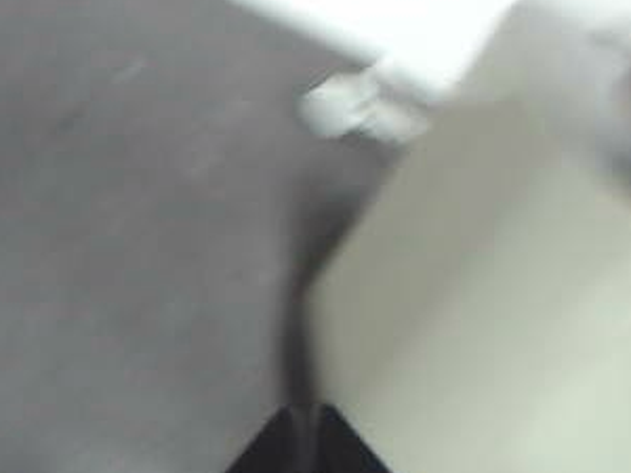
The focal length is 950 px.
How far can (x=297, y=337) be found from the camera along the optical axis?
1.496 feet

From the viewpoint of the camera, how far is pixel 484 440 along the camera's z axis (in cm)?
33.0

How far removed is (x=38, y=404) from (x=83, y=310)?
0.059 m

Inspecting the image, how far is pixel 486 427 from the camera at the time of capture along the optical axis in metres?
0.328

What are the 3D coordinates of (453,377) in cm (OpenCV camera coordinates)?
(4.7, 4.8, 32.9)

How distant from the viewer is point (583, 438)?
0.327m

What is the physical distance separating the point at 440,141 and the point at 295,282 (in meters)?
0.150

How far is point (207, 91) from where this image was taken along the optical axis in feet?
2.025

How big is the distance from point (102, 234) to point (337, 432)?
34.9cm

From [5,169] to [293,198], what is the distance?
0.177 meters

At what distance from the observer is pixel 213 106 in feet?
1.989

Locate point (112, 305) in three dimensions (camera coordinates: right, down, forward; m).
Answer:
(-0.087, 0.030, 0.408)

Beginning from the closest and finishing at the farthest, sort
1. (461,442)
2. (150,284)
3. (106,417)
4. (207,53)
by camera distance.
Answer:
1. (461,442)
2. (106,417)
3. (150,284)
4. (207,53)

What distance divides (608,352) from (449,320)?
0.054m

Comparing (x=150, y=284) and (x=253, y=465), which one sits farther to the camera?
(x=150, y=284)

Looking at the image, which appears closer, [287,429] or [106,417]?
[287,429]

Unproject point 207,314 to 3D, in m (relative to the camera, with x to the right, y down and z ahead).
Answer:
(-0.049, 0.036, 0.436)

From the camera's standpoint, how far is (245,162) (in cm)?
56.9

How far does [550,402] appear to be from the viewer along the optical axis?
1.040 ft

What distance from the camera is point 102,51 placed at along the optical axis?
587 mm

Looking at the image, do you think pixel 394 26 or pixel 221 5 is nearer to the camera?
pixel 221 5

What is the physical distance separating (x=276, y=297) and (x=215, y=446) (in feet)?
0.377

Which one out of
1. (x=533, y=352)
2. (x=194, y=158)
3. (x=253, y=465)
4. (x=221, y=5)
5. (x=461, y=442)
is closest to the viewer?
(x=253, y=465)
